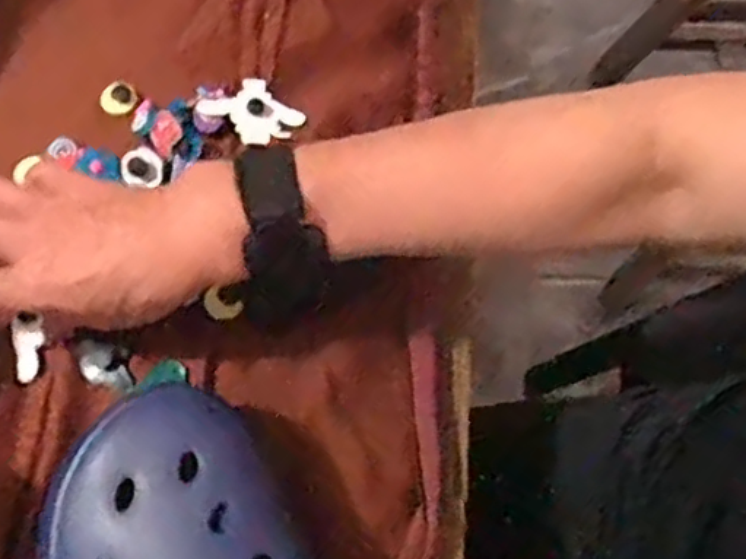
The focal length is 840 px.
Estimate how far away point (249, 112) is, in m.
0.481
